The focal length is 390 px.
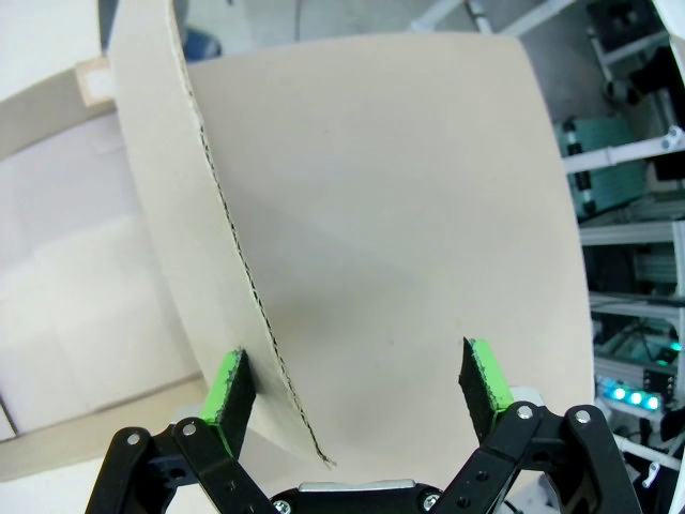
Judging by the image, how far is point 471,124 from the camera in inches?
15.53

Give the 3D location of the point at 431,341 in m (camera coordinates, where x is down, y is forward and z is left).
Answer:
(0.077, 0.384, -0.090)

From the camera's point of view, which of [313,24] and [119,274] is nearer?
[119,274]

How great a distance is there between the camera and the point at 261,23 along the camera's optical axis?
3.686 feet

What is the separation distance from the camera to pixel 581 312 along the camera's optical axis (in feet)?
1.489

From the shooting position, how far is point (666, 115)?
1.792 metres

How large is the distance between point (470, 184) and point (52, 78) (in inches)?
15.35

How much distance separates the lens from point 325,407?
0.353 meters

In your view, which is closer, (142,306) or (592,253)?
(142,306)

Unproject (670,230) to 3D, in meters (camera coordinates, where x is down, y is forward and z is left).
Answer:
(-0.114, 0.966, -1.087)

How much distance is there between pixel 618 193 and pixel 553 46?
854 millimetres

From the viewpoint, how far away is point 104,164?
0.281 meters

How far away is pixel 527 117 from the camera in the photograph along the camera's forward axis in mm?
420

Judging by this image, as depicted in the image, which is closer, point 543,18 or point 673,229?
point 673,229

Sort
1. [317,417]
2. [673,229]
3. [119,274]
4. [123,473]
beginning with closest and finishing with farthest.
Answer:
[123,473] < [119,274] < [317,417] < [673,229]

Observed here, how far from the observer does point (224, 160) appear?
321 millimetres

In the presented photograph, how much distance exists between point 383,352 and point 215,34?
3.907 feet

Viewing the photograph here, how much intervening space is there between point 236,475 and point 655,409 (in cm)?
199.2

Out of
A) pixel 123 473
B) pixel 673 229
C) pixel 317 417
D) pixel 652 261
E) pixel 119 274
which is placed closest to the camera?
pixel 123 473

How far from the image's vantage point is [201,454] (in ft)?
0.284

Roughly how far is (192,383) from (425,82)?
37.2cm

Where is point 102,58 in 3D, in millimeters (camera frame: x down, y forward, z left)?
(-136, 196, 158)

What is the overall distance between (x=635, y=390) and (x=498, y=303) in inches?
67.93
